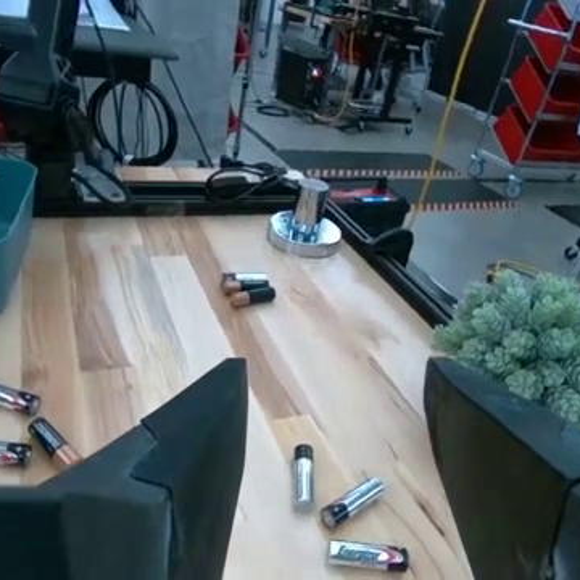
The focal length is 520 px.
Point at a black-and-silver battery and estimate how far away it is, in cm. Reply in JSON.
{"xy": [353, 501], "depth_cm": 34.5}
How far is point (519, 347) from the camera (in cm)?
35.1
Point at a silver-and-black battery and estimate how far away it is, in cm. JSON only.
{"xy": [303, 450], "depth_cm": 37.5}
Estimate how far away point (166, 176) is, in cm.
78.8
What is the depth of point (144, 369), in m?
0.44
